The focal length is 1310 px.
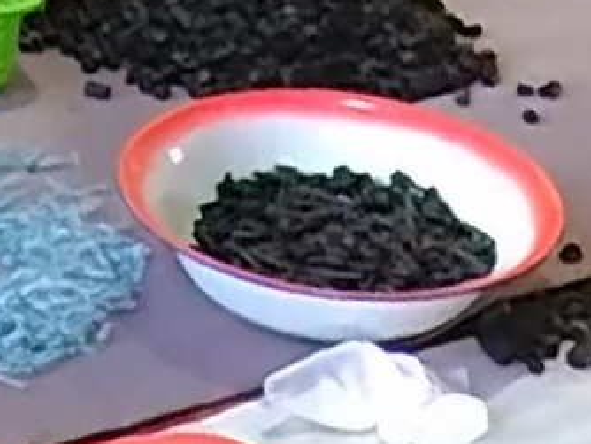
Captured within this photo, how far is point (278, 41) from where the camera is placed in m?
1.002

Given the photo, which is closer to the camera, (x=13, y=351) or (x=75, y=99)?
(x=13, y=351)

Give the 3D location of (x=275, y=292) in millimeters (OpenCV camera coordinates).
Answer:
(-11, 38, 702)

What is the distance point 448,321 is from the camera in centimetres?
74.8

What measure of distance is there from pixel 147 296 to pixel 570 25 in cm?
61.8

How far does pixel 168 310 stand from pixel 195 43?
338 mm

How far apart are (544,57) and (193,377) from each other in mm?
558

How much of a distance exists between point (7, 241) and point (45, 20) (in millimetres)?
339

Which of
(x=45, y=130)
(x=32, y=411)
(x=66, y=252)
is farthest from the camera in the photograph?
(x=45, y=130)

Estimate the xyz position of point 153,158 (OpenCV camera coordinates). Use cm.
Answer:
(-8.7, -3.9, 79.4)

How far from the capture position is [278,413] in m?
0.667

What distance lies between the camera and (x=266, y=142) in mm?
832

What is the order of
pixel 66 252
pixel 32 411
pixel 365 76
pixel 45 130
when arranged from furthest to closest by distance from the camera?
pixel 365 76, pixel 45 130, pixel 66 252, pixel 32 411

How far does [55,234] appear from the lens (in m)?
0.776

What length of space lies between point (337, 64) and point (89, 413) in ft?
1.414

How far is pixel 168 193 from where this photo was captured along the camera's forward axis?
0.796 meters

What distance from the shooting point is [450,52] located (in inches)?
41.77

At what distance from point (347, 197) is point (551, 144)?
0.708 feet

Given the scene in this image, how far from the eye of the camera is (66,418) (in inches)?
25.73

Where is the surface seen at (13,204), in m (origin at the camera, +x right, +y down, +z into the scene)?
(-0.175, -0.011, 0.804)

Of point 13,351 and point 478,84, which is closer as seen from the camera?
point 13,351

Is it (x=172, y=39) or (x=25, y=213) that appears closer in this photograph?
(x=25, y=213)

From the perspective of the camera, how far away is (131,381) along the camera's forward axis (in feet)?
2.216
